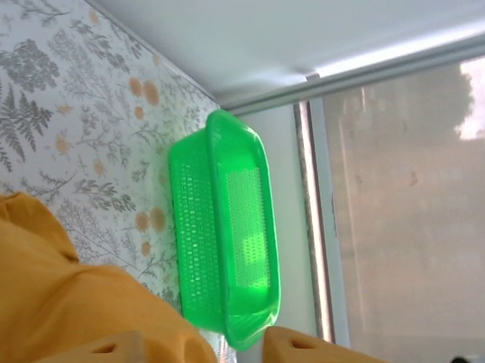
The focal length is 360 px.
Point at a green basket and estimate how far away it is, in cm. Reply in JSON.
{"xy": [238, 177], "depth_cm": 74.6}
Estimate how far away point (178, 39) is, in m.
0.620
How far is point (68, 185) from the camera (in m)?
0.397
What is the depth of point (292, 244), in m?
0.835
